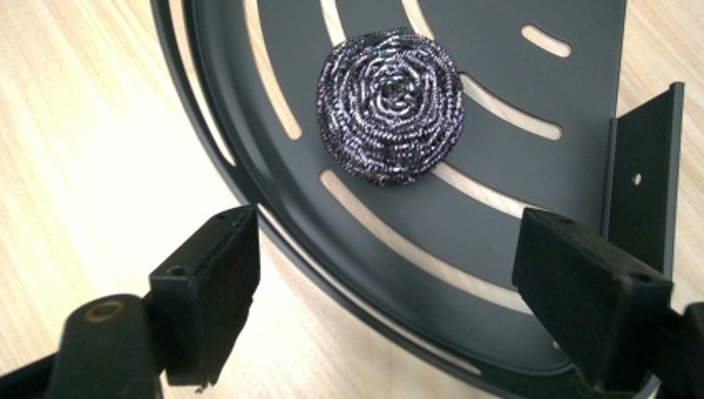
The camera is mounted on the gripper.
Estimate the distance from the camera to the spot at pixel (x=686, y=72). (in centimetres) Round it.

Around 17 cm

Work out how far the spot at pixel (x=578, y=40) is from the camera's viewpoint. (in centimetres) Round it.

Around 17 cm

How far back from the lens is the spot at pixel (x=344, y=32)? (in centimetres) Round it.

Around 18 cm

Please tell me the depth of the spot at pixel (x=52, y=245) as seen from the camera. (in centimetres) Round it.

Around 18 cm

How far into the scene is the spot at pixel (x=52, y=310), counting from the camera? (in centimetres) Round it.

Around 18 cm

